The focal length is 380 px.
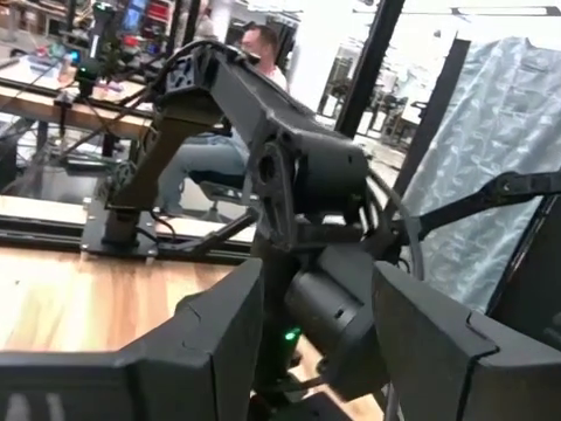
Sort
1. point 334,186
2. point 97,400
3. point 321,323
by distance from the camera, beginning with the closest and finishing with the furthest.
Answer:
point 97,400
point 321,323
point 334,186

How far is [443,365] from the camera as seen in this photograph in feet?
0.218

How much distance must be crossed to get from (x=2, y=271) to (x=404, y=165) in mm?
2537

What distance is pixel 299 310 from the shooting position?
0.768ft

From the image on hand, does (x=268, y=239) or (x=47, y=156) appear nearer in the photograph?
(x=268, y=239)

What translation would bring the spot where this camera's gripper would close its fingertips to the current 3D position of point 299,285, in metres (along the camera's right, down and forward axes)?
(-0.001, 0.027, 0.128)

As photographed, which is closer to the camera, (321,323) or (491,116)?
(321,323)

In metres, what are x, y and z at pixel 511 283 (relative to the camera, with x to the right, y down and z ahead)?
(1.276, 0.404, 2.043)

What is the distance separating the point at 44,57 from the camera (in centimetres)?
182.4

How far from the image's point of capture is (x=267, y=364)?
0.287 metres

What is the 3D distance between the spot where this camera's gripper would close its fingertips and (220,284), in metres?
0.036

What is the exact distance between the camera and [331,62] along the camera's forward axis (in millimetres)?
4573

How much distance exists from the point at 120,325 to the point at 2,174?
5.394 ft

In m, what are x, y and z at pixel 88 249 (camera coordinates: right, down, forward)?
(-0.325, 0.066, 0.645)

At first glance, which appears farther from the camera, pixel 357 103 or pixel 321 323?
pixel 357 103

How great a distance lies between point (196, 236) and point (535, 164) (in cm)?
195.2

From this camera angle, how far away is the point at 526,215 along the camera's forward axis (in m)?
1.963

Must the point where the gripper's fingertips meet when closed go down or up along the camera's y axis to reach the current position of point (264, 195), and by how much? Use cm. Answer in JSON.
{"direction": "up", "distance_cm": 3.0}

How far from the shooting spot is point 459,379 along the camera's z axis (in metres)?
0.061

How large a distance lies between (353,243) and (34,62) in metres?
2.057

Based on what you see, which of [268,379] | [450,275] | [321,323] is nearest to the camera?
[321,323]

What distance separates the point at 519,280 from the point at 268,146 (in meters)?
2.229

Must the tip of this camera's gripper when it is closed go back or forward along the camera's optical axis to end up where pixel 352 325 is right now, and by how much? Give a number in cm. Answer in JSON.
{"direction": "forward", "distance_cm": 9.4}

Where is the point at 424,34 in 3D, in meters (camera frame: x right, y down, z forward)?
(1.700, -2.071, 4.405)

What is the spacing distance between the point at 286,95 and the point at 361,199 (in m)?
0.126

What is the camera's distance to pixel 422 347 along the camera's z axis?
0.244 ft

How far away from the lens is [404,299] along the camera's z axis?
3.20 inches
